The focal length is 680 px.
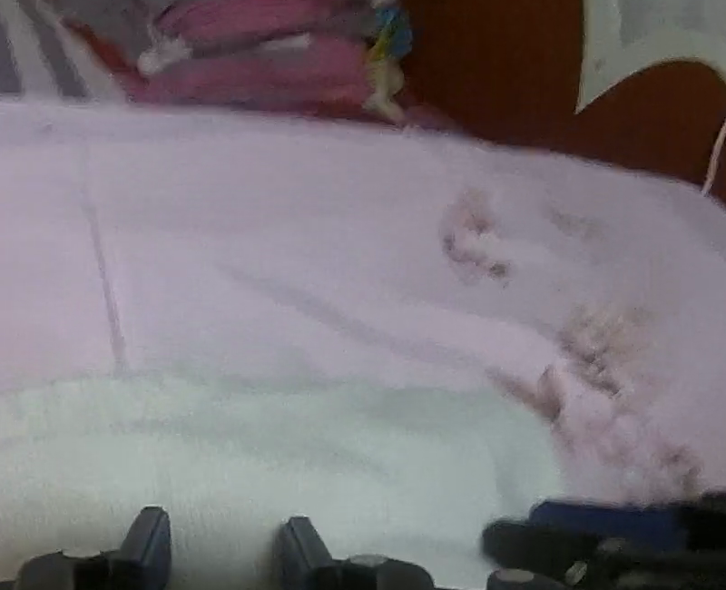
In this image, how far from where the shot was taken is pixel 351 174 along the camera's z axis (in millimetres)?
403

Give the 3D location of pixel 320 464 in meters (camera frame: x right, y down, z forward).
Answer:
(-0.011, 0.046, 0.179)

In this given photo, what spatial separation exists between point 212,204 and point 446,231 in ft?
0.494

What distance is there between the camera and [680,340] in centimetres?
44.6

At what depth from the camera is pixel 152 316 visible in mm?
236

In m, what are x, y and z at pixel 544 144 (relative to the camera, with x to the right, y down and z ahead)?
(0.348, -0.285, 1.224)

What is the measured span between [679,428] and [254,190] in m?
0.271

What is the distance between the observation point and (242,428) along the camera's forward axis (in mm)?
182

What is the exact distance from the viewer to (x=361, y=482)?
0.594 ft

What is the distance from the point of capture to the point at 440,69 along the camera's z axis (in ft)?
4.567

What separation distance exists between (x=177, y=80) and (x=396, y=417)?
1027mm

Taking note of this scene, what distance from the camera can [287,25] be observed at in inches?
45.97

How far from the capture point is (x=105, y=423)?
17.1cm

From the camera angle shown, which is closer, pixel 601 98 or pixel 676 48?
pixel 676 48

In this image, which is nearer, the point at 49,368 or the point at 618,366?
the point at 49,368

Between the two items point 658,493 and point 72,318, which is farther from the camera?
point 658,493

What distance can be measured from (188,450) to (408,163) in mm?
322
